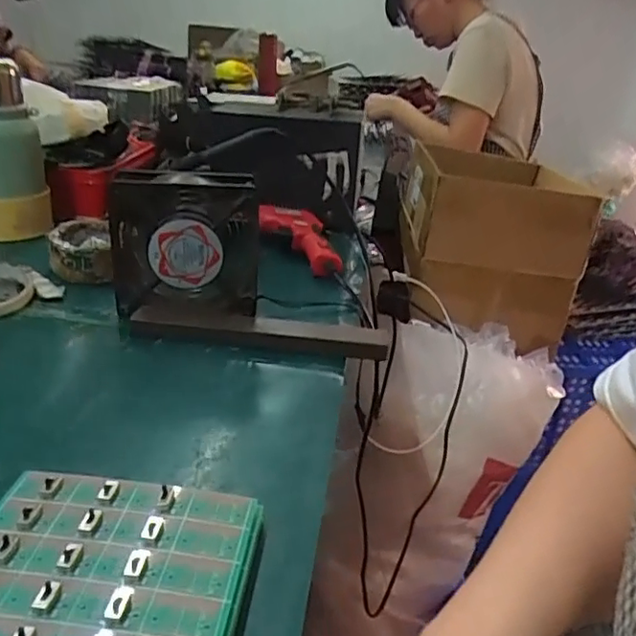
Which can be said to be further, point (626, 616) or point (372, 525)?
point (372, 525)

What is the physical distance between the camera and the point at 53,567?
0.265m

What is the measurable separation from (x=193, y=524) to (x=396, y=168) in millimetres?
1587

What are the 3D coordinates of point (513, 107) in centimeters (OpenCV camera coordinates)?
(44.2, -47.5, 134.5)

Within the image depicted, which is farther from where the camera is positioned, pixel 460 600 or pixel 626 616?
pixel 460 600

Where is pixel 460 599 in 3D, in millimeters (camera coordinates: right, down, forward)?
(75, 149, 315)

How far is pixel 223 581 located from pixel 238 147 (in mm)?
513

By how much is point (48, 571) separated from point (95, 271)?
1.144 feet

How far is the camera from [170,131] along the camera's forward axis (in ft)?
3.088

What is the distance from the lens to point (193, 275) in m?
0.507

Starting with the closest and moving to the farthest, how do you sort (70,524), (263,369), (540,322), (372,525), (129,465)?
1. (70,524)
2. (129,465)
3. (263,369)
4. (372,525)
5. (540,322)

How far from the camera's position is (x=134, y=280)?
520 mm

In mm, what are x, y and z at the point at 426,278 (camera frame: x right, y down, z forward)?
(178, -65, 973)

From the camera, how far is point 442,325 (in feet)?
2.911

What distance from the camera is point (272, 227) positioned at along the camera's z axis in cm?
67.2

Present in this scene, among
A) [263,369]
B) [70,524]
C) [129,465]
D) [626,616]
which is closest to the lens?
[626,616]

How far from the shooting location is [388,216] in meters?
1.497

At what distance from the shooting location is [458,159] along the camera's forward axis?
121.9 cm

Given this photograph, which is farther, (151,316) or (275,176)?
(275,176)

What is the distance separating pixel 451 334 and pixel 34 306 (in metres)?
0.550

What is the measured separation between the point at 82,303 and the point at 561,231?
72.9 cm

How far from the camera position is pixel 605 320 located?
1151 millimetres

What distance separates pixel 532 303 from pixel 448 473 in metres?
0.329
